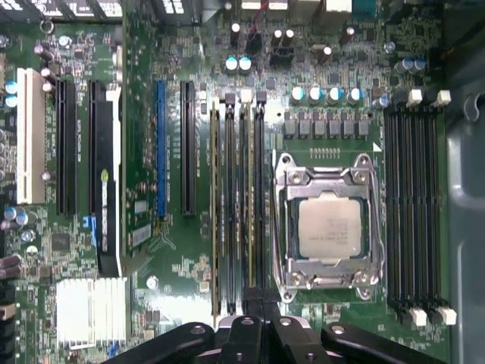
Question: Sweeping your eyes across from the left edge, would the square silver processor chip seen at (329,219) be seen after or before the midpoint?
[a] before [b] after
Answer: [b]

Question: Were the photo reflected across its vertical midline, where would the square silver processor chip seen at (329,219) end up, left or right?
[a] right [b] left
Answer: [b]

